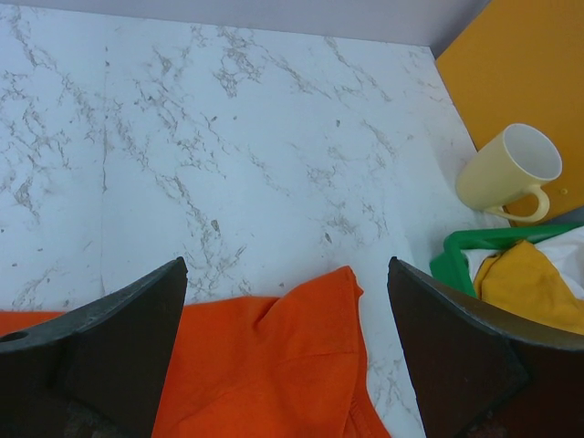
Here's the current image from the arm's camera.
Question: To approach the cream mug, should a gripper at the image's centre head left or right in the picture?
Answer: right

Question: Is the right half of the image free of the cream mug?
Answer: no

Question: Pushing the green basket near (449, 268) rightward: does that bring it nearer the image centre?
Answer: no

Question: Would the NumPy slice img[:, img.shape[1] // 2:] include the part of the green basket near (449, 268)?
Answer: yes

